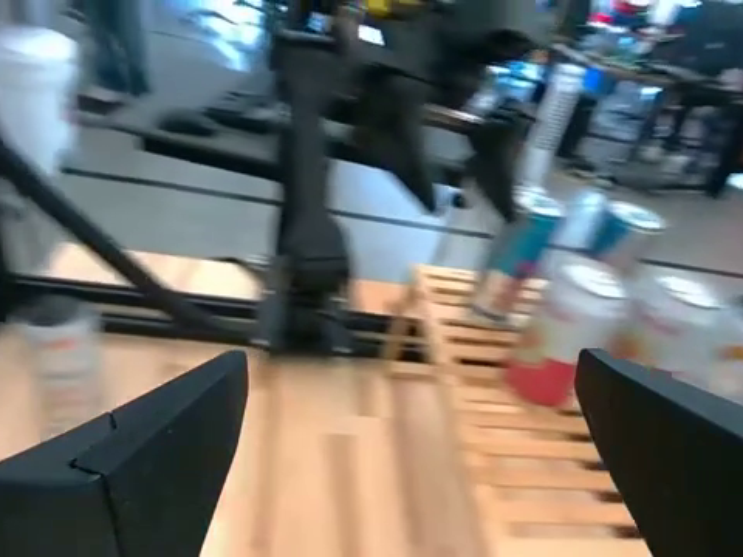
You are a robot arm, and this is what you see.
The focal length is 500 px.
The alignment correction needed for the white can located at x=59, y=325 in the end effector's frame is 27 centimeters left and 12 centimeters down.
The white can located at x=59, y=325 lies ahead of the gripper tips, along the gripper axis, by 28 centimeters.
